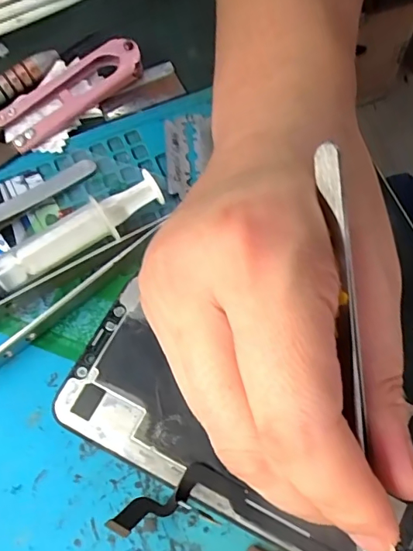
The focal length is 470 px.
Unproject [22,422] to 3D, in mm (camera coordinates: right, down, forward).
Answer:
(-67, 55, 169)

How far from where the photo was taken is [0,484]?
0.160 meters

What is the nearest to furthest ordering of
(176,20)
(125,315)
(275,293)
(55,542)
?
1. (275,293)
2. (55,542)
3. (125,315)
4. (176,20)

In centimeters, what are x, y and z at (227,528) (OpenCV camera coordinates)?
(0.7, 8.8, 15.0)

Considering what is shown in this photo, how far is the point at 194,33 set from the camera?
9.48 inches

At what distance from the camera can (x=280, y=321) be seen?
0.099m

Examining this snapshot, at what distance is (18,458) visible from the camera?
163 millimetres

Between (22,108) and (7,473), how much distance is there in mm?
152

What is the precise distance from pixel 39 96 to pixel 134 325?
0.370 feet

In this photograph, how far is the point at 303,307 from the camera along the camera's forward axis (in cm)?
10.0

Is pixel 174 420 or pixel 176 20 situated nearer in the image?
pixel 174 420

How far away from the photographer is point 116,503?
15.5 centimetres

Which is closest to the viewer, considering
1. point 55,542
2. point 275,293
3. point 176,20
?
point 275,293

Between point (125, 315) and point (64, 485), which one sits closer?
point (64, 485)

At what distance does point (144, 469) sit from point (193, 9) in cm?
21.6

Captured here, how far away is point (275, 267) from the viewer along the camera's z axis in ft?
0.335

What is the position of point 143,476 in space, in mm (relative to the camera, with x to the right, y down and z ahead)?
(-22, 72, 158)

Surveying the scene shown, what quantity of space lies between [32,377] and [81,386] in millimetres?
20

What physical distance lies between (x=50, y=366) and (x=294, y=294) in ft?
0.370

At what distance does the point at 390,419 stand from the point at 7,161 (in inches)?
7.17

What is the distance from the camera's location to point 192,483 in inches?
6.05

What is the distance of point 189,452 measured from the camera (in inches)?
6.23

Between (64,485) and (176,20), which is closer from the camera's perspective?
(64,485)
